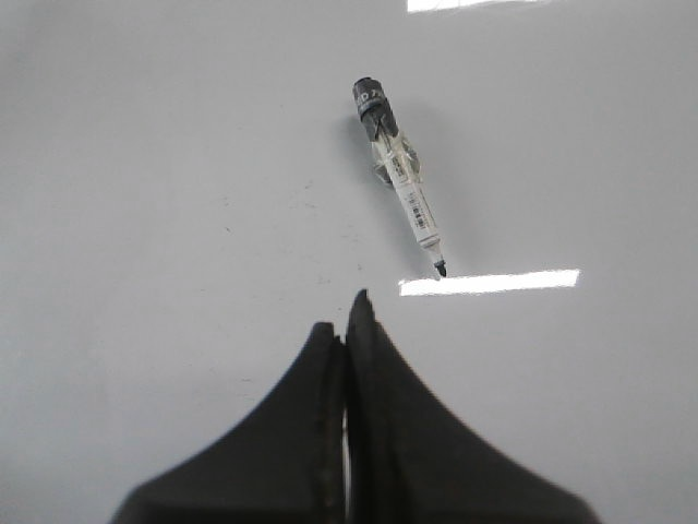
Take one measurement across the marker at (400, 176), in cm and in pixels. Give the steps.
Actual size ≈ 11.5 cm
Endpoints: (367, 77), (425, 249)
Size in pixels = √((425 - 367)² + (249 - 77)²) = 182 px
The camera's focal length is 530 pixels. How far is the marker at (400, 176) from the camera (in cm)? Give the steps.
Distance from the camera = focal length · actual size / size in pixels = 530 · 11.5 / 182 = 33.5 cm
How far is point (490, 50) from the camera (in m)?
0.376
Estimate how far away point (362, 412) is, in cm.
9.1
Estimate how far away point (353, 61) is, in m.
0.377
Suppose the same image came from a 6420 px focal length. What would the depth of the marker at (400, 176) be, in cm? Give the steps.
Distance from the camera = focal length · actual size / size in pixels = 6420 · 11.5 / 182 = 405.7 cm
